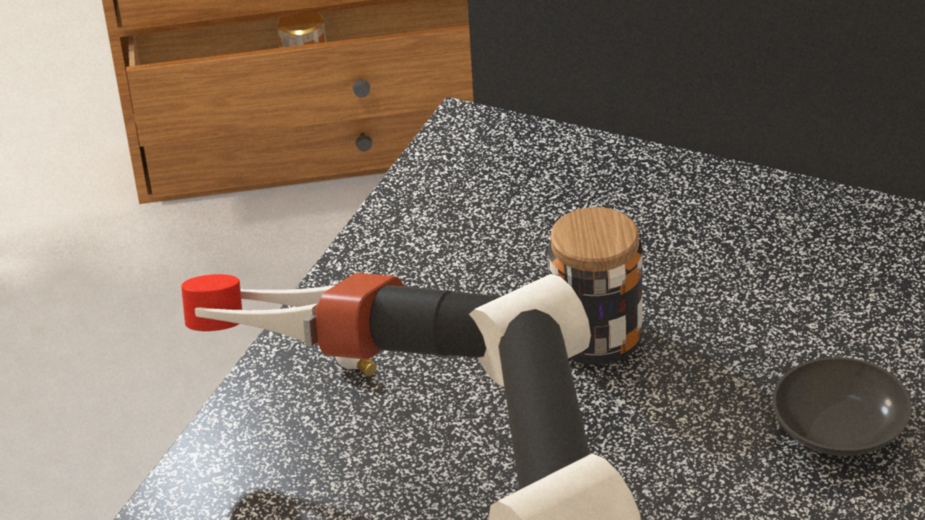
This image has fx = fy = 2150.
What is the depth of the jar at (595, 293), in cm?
197.2
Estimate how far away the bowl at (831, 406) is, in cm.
185.4
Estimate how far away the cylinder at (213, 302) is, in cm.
182.2
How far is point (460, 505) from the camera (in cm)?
184.4
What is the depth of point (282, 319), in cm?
179.2
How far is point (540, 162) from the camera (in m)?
2.224
